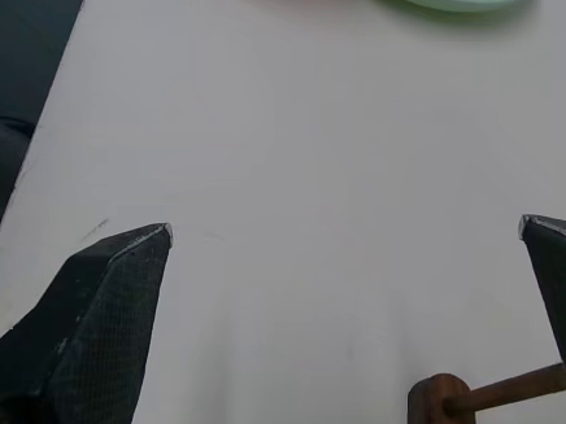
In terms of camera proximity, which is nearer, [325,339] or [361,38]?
[325,339]

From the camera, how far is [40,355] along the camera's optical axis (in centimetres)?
6.2

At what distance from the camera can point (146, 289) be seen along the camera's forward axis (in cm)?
9.0

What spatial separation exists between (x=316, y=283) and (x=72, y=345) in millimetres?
164

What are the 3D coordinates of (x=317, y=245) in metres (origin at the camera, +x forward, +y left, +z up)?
(0.230, -0.016, -0.015)

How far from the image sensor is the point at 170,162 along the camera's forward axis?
234mm

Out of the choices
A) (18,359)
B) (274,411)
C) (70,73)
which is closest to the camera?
(18,359)

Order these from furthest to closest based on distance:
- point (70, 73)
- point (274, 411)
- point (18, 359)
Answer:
1. point (70, 73)
2. point (274, 411)
3. point (18, 359)

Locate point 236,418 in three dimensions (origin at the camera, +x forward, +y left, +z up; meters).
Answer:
(0.194, 0.017, -0.076)

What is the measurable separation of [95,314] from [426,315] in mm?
181

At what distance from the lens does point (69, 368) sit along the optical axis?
6.4 centimetres

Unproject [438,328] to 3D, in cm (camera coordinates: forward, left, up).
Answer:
(22.3, -6.7, -5.1)

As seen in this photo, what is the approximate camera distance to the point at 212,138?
244mm

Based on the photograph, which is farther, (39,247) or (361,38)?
(361,38)

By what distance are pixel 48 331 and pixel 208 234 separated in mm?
157

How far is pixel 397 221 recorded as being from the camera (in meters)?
0.24

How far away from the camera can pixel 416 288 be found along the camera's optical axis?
230mm

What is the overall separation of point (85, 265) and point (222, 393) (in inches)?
5.27

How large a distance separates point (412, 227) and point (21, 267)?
169 millimetres

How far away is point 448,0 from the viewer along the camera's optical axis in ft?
0.98

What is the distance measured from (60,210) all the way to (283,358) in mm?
110

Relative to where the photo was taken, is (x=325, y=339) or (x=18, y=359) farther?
(x=325, y=339)

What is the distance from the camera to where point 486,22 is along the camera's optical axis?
0.33 m
